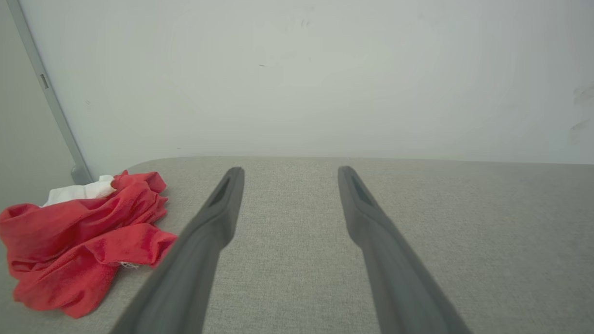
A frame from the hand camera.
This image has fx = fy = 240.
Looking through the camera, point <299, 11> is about 51.5cm away.
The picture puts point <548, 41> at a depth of 50.3cm.
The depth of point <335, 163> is 45.6cm.
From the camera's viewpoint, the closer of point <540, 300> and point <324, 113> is point <540, 300>.
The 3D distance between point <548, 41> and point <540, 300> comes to 62.9cm.
